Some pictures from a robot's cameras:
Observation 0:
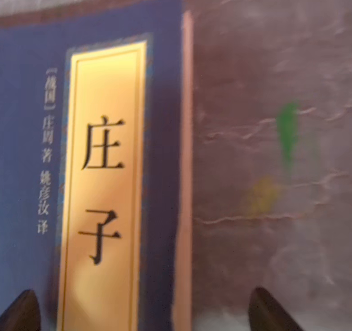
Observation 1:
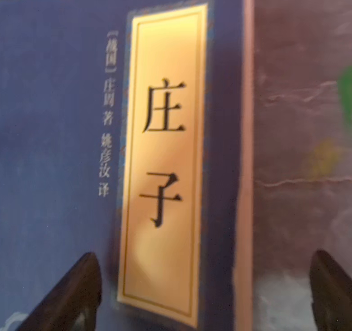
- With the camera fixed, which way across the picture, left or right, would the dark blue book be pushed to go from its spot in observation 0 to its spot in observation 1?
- Right
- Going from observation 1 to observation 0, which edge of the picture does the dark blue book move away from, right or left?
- Right
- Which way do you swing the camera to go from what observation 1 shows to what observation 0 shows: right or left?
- Right
